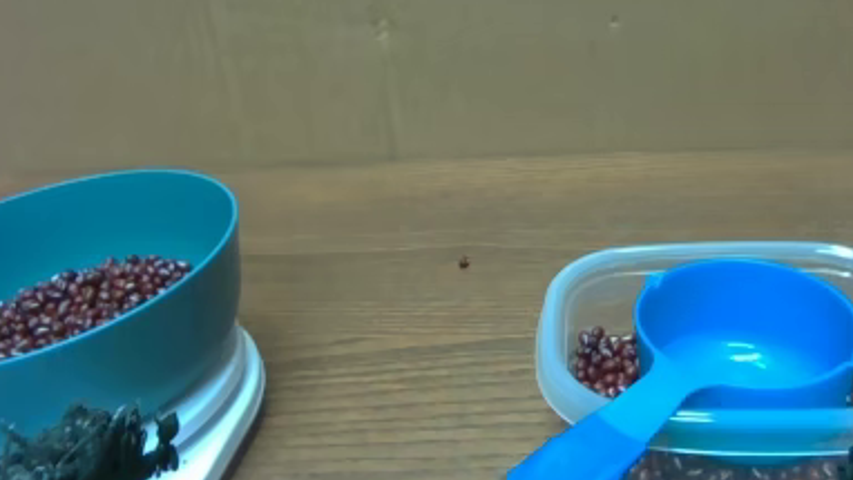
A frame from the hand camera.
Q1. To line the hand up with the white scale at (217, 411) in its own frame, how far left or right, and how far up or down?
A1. 0.132 m left and 0.162 m down

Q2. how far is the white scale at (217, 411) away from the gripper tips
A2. 0.281 m

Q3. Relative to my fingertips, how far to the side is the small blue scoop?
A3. 0.110 m right

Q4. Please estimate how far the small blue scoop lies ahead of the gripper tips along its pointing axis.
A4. 0.200 m

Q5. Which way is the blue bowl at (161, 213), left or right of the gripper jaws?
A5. left

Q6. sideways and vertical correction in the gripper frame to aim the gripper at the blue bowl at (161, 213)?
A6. 0.185 m left and 0.103 m down

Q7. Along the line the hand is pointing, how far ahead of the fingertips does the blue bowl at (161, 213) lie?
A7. 0.277 m

